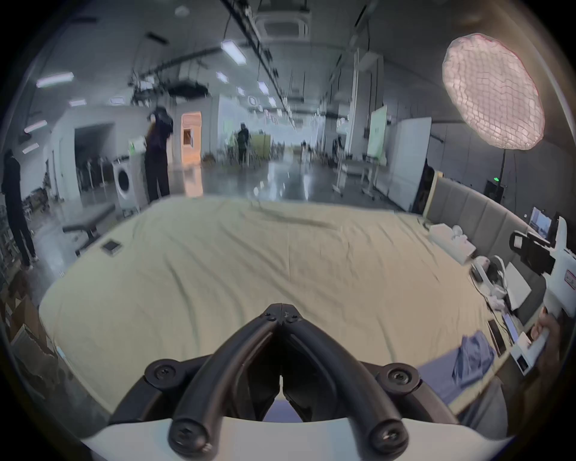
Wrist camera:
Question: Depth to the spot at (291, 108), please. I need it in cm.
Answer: 596 cm

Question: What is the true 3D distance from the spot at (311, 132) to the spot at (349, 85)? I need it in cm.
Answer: 269 cm

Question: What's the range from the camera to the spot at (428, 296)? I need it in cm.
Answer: 40 cm

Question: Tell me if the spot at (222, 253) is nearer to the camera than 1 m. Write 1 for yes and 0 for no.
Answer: 1

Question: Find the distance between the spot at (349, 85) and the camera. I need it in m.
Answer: 4.96 m

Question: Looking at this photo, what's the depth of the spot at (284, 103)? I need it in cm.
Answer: 577 cm

